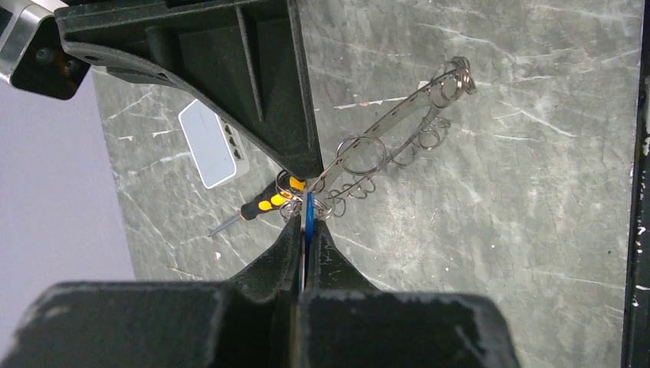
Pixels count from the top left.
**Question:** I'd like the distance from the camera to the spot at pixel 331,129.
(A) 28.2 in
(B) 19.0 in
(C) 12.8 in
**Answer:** C

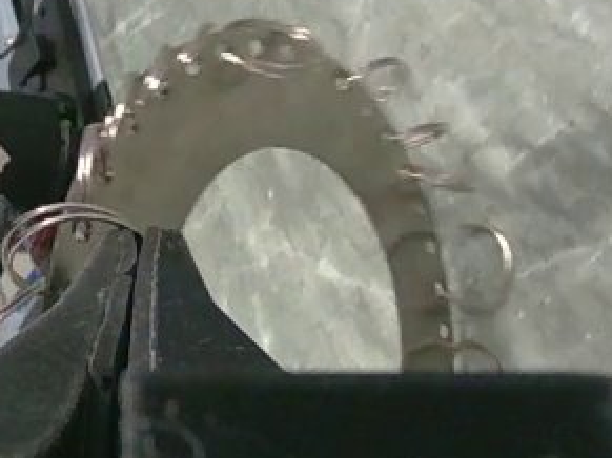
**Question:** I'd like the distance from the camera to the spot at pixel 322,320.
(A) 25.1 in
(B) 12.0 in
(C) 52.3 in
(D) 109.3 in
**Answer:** B

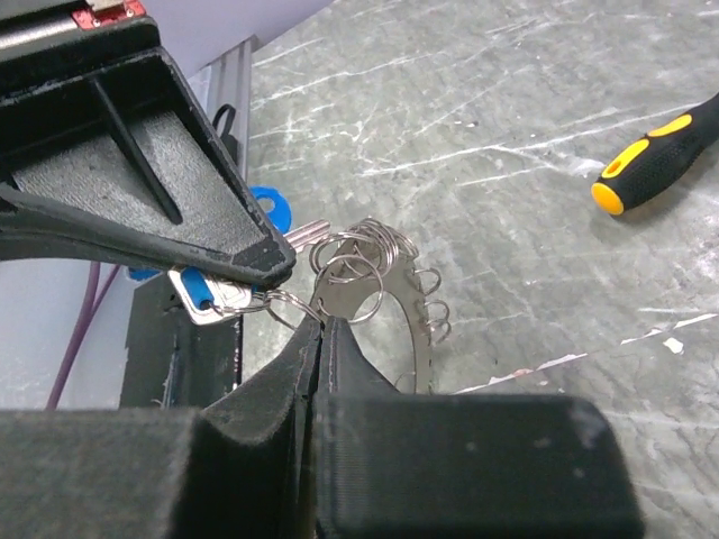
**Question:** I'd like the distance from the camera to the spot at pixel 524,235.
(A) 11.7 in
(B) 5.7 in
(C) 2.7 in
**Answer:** A

